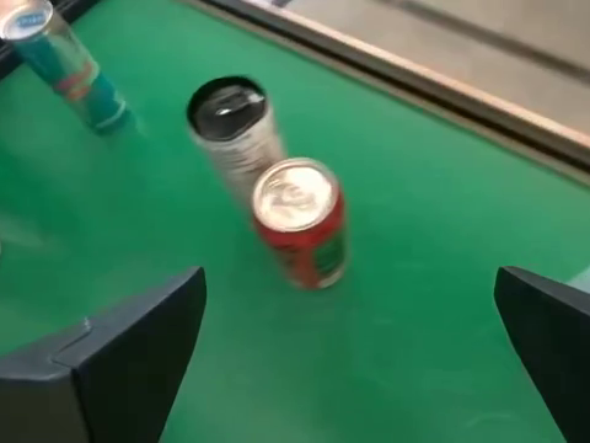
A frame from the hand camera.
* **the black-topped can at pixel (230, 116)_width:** 72 millimeters.
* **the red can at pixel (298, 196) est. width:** 62 millimeters.
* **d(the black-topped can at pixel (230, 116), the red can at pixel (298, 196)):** 69 millimeters.
